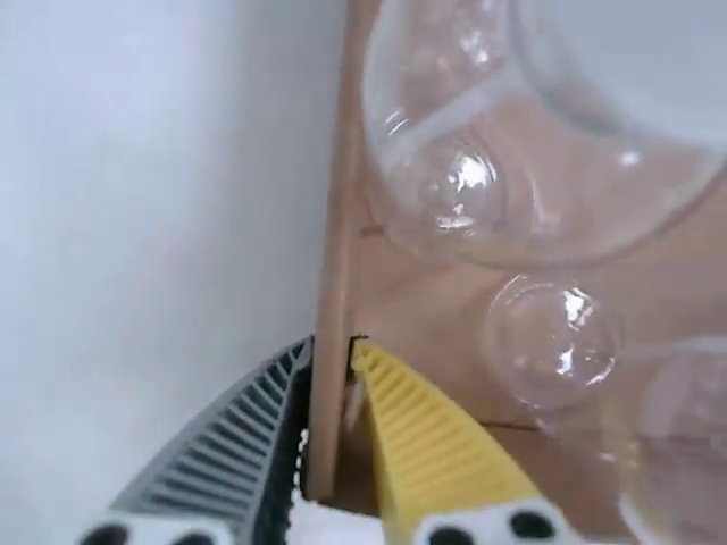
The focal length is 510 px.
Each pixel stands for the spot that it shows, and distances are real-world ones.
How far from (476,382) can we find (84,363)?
0.363ft

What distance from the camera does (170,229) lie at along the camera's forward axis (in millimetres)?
145

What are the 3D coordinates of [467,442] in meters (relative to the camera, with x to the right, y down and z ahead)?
(0.019, 0.032, 0.097)

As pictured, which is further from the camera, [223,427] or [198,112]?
[198,112]

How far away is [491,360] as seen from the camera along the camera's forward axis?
0.466 ft

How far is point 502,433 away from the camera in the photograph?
0.141m

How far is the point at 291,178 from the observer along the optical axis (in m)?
0.145

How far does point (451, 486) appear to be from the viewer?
8.8 centimetres

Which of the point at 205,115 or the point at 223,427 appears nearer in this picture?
the point at 223,427

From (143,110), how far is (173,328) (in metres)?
0.062

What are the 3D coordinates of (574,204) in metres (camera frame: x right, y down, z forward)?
(0.058, -0.019, 0.142)

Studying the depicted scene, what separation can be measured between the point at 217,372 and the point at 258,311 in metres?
0.021

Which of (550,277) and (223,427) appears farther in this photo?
(550,277)

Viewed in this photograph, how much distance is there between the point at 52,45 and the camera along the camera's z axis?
5.68 inches

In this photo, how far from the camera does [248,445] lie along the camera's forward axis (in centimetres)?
9.5

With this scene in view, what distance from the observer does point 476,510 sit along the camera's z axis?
0.082m

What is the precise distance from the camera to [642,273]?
0.463ft

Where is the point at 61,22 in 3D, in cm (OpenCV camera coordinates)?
(-8.5, -7.1, 14.4)

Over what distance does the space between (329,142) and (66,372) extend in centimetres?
9.9

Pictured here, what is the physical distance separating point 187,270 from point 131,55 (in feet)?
0.205

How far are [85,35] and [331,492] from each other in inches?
5.46
